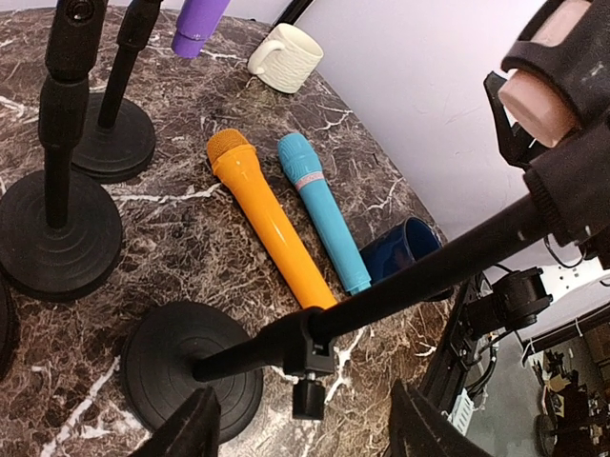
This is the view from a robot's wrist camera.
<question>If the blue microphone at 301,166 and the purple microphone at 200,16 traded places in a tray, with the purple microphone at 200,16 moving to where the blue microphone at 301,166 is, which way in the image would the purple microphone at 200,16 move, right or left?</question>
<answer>Right.</answer>
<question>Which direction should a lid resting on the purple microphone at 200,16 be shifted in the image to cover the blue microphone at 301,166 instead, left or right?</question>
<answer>Right.</answer>
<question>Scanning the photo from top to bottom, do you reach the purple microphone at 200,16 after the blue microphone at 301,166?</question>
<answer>No.</answer>
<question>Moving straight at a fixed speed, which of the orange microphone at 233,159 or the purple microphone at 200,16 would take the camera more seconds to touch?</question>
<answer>The orange microphone.</answer>
